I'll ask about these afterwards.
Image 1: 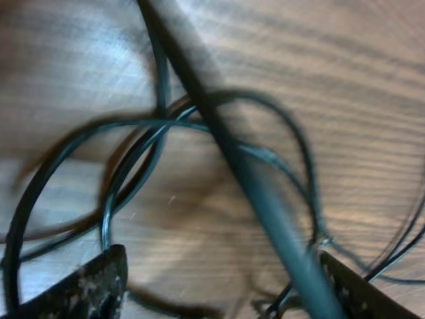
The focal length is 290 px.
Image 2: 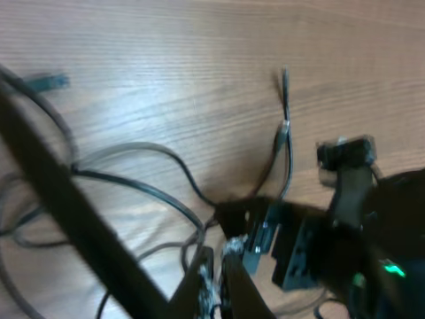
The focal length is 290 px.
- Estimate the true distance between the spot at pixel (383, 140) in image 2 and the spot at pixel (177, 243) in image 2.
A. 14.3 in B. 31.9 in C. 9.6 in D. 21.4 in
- A.
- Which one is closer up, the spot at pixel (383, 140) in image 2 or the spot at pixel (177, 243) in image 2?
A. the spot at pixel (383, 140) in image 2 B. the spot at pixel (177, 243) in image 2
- B.
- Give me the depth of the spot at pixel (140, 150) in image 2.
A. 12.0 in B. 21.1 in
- A.
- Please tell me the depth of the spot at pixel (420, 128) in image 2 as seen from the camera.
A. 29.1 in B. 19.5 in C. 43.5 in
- B.
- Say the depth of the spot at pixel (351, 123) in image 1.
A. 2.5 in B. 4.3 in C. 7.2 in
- C.
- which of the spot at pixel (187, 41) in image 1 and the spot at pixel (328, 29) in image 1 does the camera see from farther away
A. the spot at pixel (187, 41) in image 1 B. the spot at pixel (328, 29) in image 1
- B.
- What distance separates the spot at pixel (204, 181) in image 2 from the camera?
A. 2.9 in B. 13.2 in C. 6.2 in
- B.
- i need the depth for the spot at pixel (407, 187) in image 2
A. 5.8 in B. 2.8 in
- A.
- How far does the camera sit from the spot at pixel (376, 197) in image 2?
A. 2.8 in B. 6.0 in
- B.
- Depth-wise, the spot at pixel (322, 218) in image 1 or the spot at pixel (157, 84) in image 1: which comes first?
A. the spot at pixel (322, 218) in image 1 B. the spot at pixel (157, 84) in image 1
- B.
